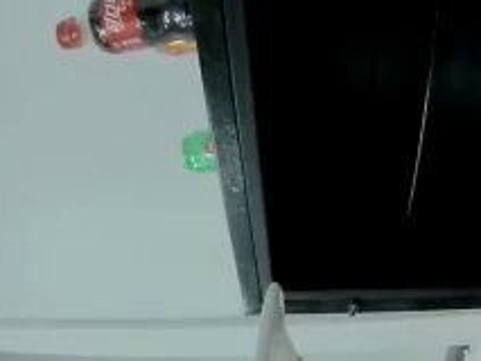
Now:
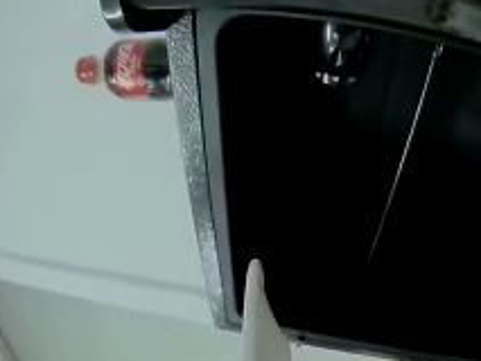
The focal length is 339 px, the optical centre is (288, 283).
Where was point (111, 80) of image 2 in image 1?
[99, 32]
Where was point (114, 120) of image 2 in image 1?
[93, 145]
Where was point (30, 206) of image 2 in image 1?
[13, 259]
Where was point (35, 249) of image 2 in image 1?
[23, 307]
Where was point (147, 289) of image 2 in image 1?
[151, 330]
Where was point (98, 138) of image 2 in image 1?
[78, 168]
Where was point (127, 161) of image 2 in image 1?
[112, 187]
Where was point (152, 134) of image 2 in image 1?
[136, 152]
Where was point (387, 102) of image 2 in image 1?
[380, 56]
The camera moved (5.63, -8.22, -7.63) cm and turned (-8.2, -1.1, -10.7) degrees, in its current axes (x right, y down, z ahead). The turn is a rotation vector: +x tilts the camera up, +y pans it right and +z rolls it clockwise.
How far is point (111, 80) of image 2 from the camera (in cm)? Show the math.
Same point in image 1: (99, 32)
Lens distortion: too large to triangulate
Estimated depth ≈ 27.2 cm
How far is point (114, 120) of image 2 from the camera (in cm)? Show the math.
Same point in image 1: (93, 145)
Lens distortion: too large to triangulate
Estimated depth ≈ 63.6 cm
